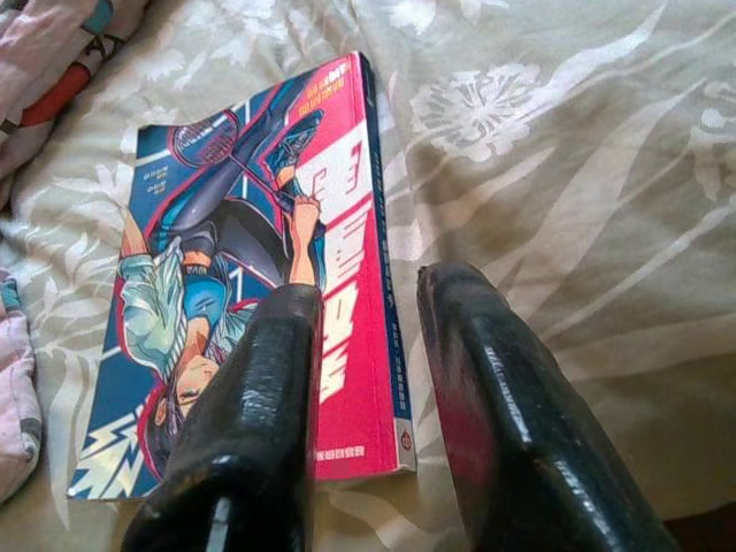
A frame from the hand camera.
### How far back from the lens is the book at <270, 269>?
21.4cm

### What's the distance from my viewpoint to pixel <414, 528>?
16.8cm

### What's the as-the-crow-flies distance from the book at <270, 269> to pixel <398, 415>?
9.1cm

### Which is the more faraway one, pixel <398, 415> or pixel <29, 39>?
pixel <29, 39>

